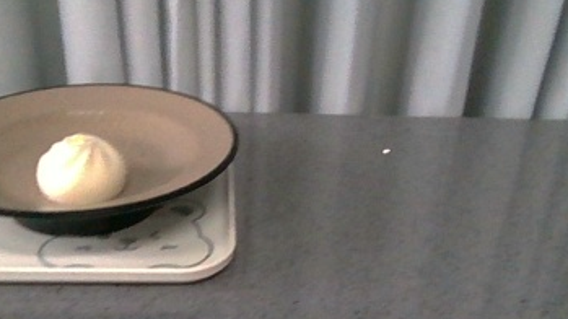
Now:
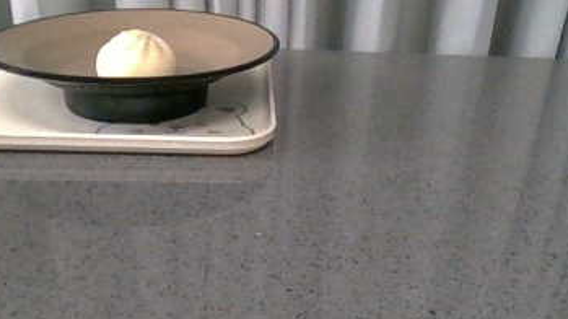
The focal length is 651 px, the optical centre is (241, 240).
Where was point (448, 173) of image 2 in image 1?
[421, 302]
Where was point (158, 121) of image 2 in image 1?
[108, 232]
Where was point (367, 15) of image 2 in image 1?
[334, 75]
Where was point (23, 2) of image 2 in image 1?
out of view
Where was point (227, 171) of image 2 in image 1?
[181, 309]
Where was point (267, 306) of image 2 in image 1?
out of view
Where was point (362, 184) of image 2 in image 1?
out of view
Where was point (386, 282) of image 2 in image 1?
out of view
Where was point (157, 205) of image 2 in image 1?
out of view
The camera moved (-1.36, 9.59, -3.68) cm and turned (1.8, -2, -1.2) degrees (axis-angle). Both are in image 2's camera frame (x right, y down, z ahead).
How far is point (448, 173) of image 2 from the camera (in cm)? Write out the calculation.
Same point in image 1: (421, 302)
Lens distortion: small
Corrected for the turn = (421, 302) rotated by (-1.8, 2, 1.2) degrees = (445, 328)
Shift in y = 328 − 173 = 155 px
Pixels from centre = 328 − 240 = 88 px
Depth = (focal length × move down − pixels from centre × move ahead) / shift = (651 × 9.59 − 88 × (-3.68)) / 155 = (6243.09 − (-323.84)) / 155 = 6566.93 / 155 = 42.4 cm
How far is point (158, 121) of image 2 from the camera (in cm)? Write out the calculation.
Same point in image 1: (108, 232)
Lens distortion: small
Corrected for the turn = (108, 232) rotated by (-1.8, 2, 1.2) degrees = (131, 250)
Shift in y = 250 − 121 = 129 px
Pixels from centre = 250 − 240 = 10 px
Depth = (focal length × move down − pixels from centre × move ahead) / shift = (651 × 9.59 − 10 × (-3.68)) / 129 = (6243.09 − (-36.8)) / 129 = 6279.89 / 129 = 48.7 cm
